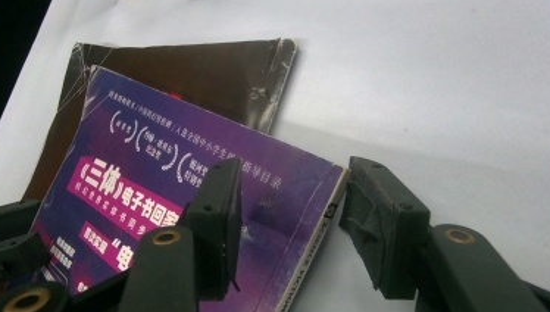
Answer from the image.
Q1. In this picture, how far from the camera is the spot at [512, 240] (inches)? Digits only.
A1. 3.3

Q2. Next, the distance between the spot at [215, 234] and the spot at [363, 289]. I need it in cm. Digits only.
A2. 5.7

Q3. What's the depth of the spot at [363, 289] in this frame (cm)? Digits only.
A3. 10.0

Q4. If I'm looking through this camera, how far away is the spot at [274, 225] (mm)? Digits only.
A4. 94

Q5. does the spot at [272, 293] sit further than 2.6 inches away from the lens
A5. Yes.

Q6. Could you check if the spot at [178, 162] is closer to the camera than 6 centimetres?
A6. No.

